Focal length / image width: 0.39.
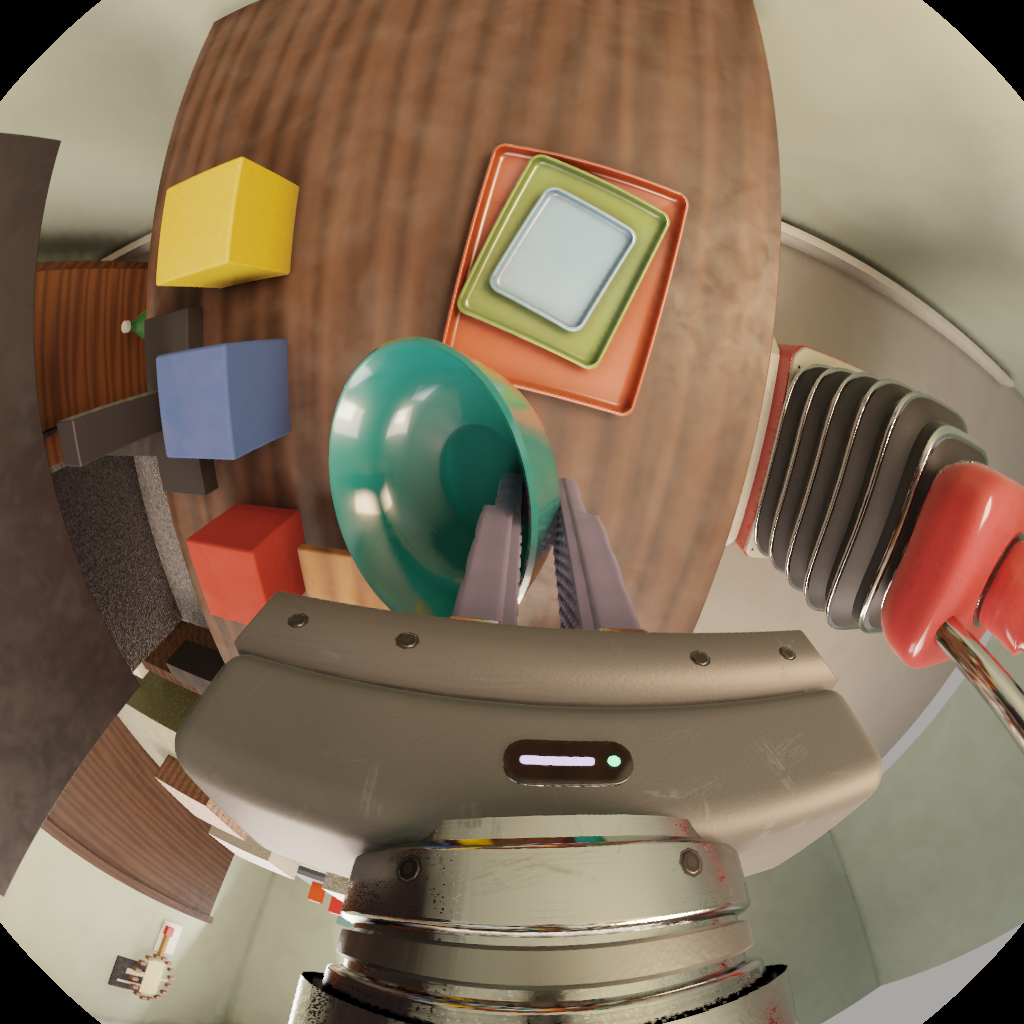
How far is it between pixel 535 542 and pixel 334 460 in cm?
14.5

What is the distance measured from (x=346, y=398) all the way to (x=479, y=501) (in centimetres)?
9.6

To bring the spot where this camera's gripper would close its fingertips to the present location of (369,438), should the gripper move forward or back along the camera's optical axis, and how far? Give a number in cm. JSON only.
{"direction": "forward", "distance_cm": 2.1}

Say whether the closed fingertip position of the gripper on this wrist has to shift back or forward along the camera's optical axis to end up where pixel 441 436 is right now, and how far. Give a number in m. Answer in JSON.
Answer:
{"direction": "forward", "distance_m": 0.024}

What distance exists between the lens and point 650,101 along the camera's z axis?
19.3cm

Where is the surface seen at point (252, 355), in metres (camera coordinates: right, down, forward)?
(-0.205, -0.124, 0.249)

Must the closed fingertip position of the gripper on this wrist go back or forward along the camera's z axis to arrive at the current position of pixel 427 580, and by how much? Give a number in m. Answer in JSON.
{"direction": "forward", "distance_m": 0.025}

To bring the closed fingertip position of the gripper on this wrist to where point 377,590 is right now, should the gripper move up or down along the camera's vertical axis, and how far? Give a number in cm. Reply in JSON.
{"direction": "down", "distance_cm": 5.4}

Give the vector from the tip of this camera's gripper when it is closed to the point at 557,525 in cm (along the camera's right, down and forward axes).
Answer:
(0.6, 1.4, -4.0)

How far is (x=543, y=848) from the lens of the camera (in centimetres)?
3.1

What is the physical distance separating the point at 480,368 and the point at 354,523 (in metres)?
0.140

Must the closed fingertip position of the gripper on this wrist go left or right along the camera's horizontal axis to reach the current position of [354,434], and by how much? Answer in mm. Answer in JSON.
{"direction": "left", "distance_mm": 107}

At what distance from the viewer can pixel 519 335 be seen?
0.279 meters

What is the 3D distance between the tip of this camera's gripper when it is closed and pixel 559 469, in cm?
13.6

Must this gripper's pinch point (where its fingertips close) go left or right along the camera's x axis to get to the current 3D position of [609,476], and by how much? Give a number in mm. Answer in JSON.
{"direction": "right", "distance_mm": 72}

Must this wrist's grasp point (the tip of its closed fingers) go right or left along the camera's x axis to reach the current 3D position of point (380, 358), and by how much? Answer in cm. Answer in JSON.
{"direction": "left", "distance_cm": 7.8}

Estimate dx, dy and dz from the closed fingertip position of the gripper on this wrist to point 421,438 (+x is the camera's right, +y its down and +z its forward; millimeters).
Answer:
(-69, -37, 28)

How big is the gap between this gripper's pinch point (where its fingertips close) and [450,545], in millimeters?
67

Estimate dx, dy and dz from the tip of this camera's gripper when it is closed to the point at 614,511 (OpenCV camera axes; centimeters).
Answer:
(8.0, 0.7, 14.4)

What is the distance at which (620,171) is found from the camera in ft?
0.717
